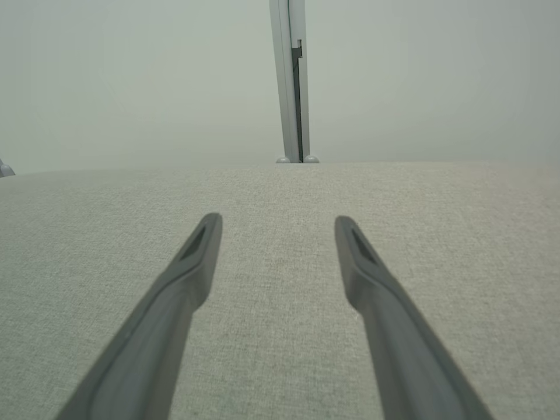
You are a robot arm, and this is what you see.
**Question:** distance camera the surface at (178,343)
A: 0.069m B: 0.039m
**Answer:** A

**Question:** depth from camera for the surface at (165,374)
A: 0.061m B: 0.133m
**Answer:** A

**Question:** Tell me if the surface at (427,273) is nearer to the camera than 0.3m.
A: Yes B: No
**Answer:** A

